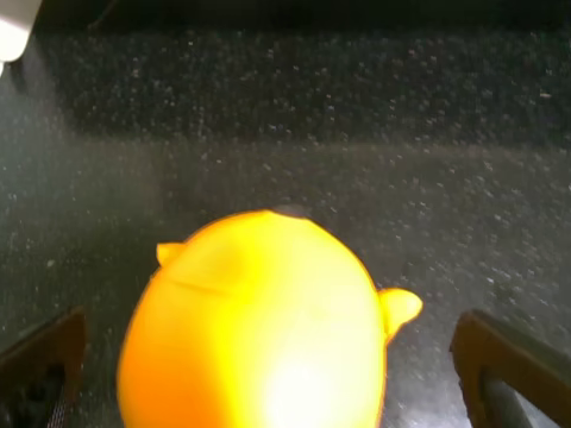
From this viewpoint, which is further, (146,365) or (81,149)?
(81,149)

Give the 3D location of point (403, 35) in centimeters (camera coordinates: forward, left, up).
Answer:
(26.5, -7.8, 11.9)

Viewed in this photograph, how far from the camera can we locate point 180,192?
0.754 feet

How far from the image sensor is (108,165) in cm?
23.8

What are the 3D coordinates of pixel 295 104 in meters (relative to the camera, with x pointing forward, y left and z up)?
(0.249, -0.006, 0.070)

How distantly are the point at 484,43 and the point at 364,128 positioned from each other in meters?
0.10

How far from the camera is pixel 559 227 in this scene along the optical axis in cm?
21.7

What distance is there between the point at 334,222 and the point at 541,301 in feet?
0.35

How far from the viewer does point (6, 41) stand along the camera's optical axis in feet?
0.87

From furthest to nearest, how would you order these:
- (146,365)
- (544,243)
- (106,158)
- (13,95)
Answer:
(13,95), (106,158), (544,243), (146,365)

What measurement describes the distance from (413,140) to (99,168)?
0.20 metres

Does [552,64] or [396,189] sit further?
[552,64]

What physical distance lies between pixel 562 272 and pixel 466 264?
45 mm

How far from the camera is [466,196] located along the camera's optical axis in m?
0.23

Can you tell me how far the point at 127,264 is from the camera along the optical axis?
214 mm

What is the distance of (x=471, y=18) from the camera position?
26.8 centimetres

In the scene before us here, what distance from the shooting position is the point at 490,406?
9.0cm
